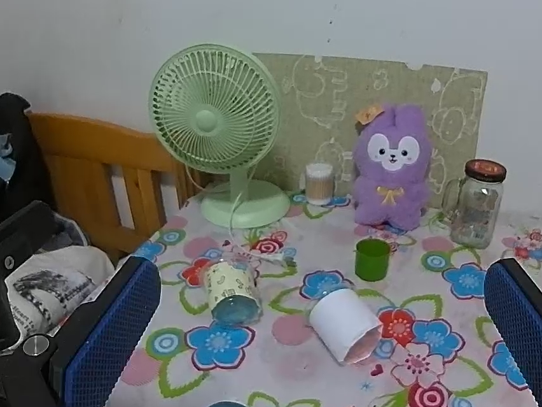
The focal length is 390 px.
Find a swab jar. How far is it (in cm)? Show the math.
Pixel: (319, 184)
Opposite edges: (319, 162), (319, 205)
Size in the image = 205 - 162 = 43 px
True size ≈ 8.7 cm
Distance from the camera = focal length · true size / size in the image = 390 · 8.7 / 43 = 78.9 cm
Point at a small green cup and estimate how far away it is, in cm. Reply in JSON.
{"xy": [372, 258], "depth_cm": 54.2}
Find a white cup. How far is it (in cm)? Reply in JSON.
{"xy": [345, 325], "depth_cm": 39.8}
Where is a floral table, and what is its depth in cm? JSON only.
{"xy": [426, 388], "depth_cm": 36.7}
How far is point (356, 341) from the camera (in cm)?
37.6
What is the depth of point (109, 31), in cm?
80.0
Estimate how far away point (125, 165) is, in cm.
86.3
